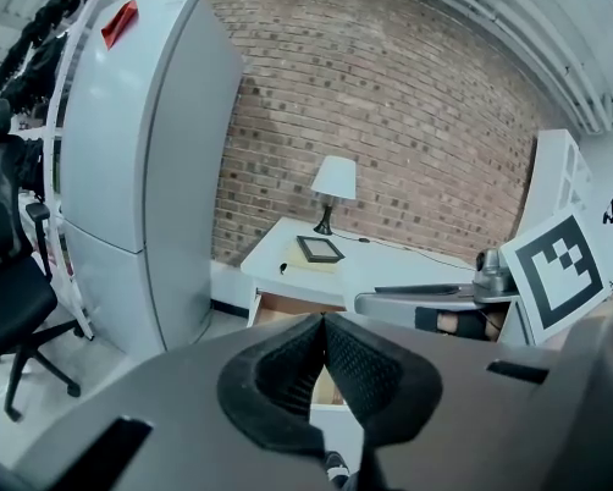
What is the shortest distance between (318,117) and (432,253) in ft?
3.481

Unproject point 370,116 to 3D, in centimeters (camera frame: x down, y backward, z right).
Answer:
(-68.3, -80.9, 33.7)

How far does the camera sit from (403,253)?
906 mm

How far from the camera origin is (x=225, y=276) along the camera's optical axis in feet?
3.790

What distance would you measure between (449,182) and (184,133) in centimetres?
138.2

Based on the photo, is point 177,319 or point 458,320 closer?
point 458,320

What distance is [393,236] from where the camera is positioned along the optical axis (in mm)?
1052

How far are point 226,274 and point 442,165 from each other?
150.9 centimetres

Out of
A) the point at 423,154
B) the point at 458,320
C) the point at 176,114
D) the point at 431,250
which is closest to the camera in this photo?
the point at 458,320

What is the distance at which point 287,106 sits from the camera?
81.0 cm

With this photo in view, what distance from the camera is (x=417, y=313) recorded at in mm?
124

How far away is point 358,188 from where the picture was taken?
95.8cm

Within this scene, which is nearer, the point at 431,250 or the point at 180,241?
the point at 180,241

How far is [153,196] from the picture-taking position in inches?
19.09

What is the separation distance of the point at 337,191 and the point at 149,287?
827 millimetres

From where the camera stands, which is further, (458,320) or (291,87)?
(291,87)

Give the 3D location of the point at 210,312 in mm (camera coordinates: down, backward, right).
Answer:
(462, -1177, -653)

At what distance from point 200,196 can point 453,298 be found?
931 millimetres

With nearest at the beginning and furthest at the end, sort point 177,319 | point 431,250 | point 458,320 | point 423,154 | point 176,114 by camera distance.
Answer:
point 458,320 < point 176,114 < point 177,319 < point 423,154 < point 431,250

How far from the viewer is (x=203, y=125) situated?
601 millimetres

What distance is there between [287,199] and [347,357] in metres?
0.965

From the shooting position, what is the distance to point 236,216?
3.398ft

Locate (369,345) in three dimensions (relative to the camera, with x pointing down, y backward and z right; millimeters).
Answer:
(43, -73, 26)
